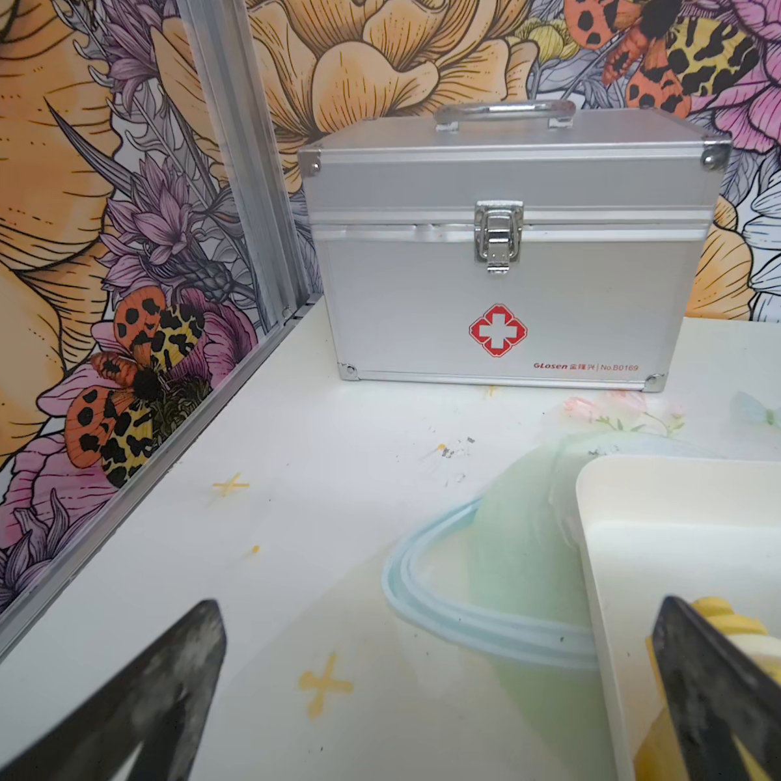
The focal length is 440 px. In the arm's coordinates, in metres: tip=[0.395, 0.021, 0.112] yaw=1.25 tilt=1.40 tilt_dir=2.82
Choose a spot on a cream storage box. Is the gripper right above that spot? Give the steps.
Cream storage box: at (712, 513)
Going straight down, the gripper lands at: (459, 779)
Gap right in the picture ≈ 0.141 m
Gap up in the picture ≈ 0.103 m
Picture right, in the arm's axes = (cos(yaw), sin(yaw)) = (cos(1.25), sin(1.25)) = (0.315, 0.949)
Picture up, in the arm's axes = (-sin(yaw), cos(yaw)) = (-0.949, 0.315)
Move = gap right * picture right + gap up * picture up = 0.141 * (0.315, 0.949) + 0.103 * (-0.949, 0.315) = (-0.053, 0.166) m
New position = tip + move = (0.395, 0.021) + (-0.053, 0.166) = (0.342, 0.187) m
Length of the move = sqrt((-0.053)^2 + 0.166^2) = 0.174 m
Lined up (within 0.02 m)? 0.174 >= 0.02, so no
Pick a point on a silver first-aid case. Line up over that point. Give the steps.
Silver first-aid case: at (509, 269)
Going straight down, the gripper lands at: (459, 779)
Gap right in the picture ≈ 0.042 m
Gap up in the picture ≈ 0.222 m
Picture right, in the arm's axes = (cos(yaw), sin(yaw)) = (cos(1.25), sin(1.25)) = (0.315, 0.949)
Picture up, in the arm's axes = (-sin(yaw), cos(yaw)) = (-0.949, 0.315)
Move = gap right * picture right + gap up * picture up = 0.042 * (0.315, 0.949) + 0.222 * (-0.949, 0.315) = (-0.197, 0.110) m
New position = tip + move = (0.395, 0.021) + (-0.197, 0.110) = (0.198, 0.131) m
Length of the move = sqrt((-0.197)^2 + 0.110^2) = 0.226 m
Lined up before the move (within 0.02 m)? 0.226 >= 0.02, so no
